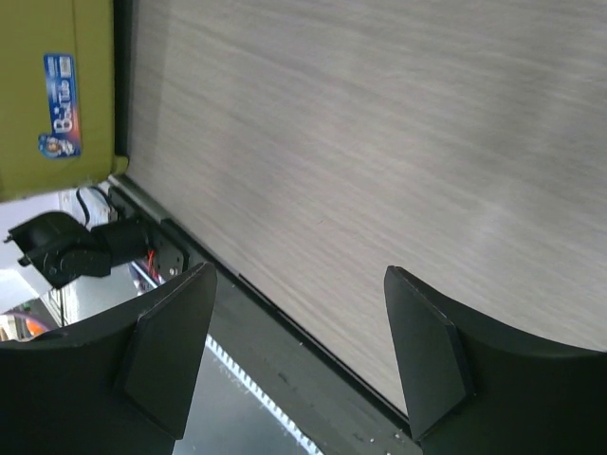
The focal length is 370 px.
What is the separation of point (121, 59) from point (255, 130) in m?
0.25

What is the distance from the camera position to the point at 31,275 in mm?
405

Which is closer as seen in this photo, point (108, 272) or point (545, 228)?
point (545, 228)

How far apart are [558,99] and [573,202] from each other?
0.06 m

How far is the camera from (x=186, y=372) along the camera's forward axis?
11.6 centimetres

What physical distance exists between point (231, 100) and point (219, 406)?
0.41 metres

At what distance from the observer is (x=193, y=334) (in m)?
0.12

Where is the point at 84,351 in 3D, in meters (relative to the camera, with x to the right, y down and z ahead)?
(-0.038, 0.021, 0.063)

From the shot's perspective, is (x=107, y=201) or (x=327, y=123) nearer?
(x=327, y=123)

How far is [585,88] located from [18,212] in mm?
845

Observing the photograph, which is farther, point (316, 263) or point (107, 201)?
point (107, 201)

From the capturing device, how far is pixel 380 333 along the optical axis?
318 millimetres

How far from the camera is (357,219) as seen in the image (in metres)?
0.30

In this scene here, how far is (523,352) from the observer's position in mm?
61

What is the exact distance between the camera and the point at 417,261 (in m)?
0.28

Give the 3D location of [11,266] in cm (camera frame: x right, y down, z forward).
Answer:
(-31.2, 4.2, 39.1)

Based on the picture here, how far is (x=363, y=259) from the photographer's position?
1.019 ft

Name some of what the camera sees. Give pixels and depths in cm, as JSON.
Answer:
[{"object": "blue-and-white sticker", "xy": [60, 105], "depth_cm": 40.6}]
